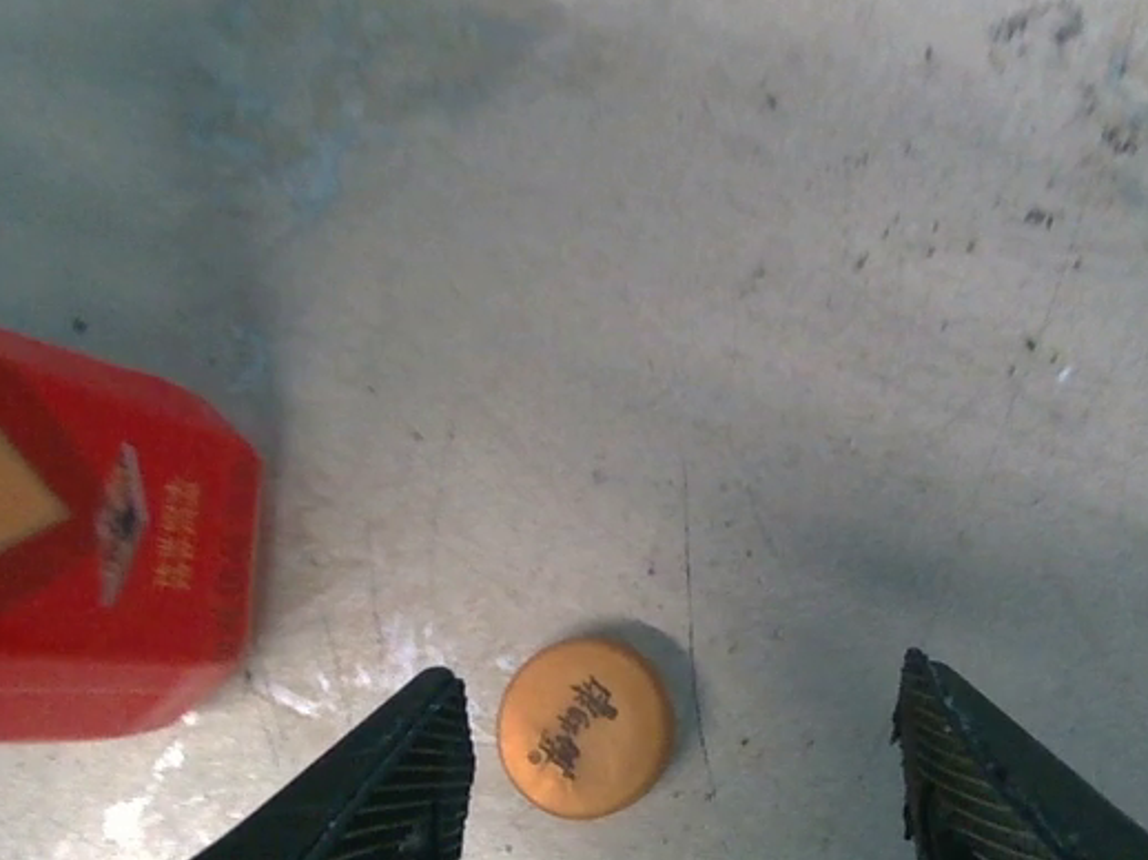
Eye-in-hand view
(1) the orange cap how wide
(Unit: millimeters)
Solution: Something like 30 mm.
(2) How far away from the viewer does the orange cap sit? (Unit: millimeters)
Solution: That's 145 mm.
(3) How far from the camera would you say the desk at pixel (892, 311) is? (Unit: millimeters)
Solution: Around 175 mm.
